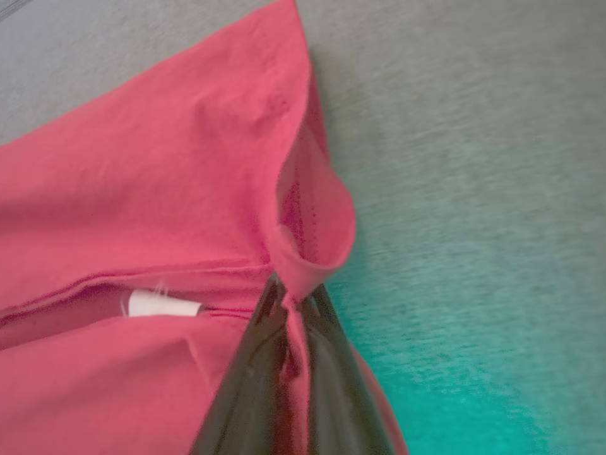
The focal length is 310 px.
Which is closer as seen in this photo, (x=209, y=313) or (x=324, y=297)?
(x=324, y=297)

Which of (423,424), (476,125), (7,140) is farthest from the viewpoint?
(7,140)

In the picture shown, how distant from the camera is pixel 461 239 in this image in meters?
0.096

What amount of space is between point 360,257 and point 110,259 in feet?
0.316

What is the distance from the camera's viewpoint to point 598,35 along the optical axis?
0.107 meters

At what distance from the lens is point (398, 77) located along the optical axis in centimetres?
11.7

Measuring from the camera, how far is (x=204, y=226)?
0.113m

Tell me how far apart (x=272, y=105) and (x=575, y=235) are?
104mm

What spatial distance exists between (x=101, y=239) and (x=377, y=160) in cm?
11.3

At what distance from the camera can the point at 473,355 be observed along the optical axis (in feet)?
0.284

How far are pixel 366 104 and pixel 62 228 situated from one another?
5.32 inches

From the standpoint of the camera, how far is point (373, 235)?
4.00 inches

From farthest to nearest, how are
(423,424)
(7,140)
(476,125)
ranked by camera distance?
(7,140) > (476,125) > (423,424)

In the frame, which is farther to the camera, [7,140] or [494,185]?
[7,140]

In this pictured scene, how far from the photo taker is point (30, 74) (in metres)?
0.183

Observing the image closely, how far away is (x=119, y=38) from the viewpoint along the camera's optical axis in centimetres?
16.8

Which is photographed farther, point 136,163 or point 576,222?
point 136,163

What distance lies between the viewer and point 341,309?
0.097m

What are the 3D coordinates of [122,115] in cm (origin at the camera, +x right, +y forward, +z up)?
(-7.8, 13.5, 4.9)

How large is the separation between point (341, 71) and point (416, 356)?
105 millimetres

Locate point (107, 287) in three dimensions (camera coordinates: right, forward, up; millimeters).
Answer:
(-78, 119, -24)

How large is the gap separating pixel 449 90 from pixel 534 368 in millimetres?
91

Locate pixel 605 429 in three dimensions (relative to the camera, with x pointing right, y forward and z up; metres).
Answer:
(0.079, 0.076, -0.052)
